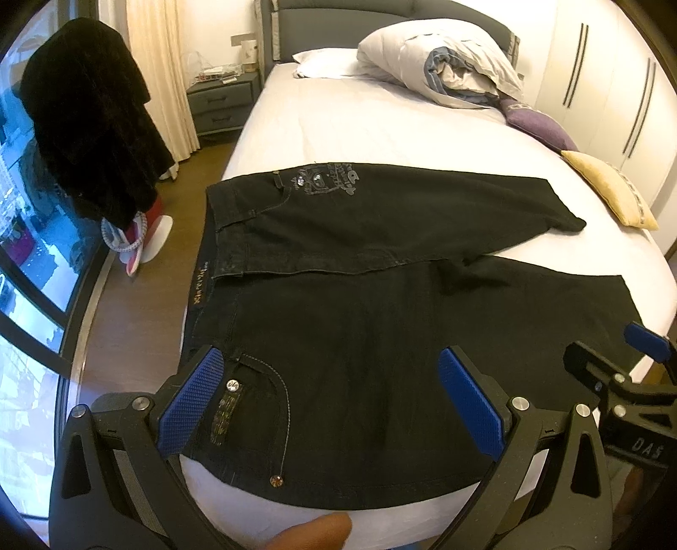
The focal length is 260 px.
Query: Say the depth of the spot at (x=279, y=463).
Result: About 164 mm.
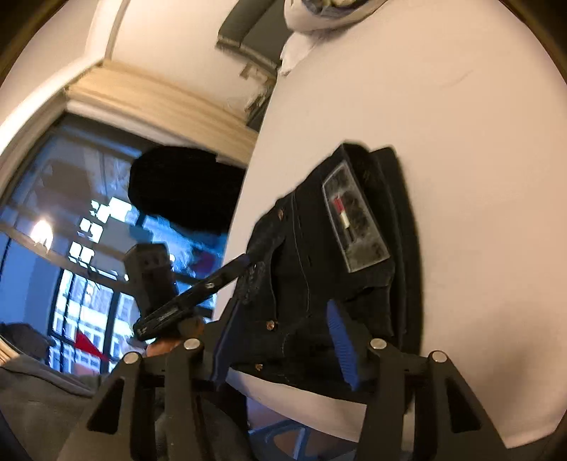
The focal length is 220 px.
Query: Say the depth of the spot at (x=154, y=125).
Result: About 1339 mm.
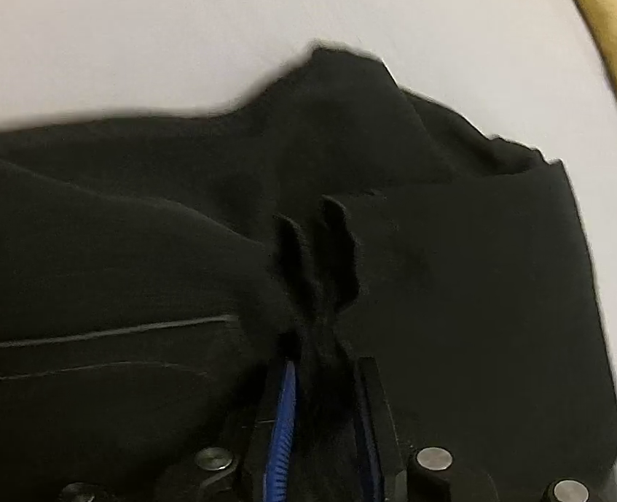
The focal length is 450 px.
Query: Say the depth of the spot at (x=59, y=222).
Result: About 107 mm.
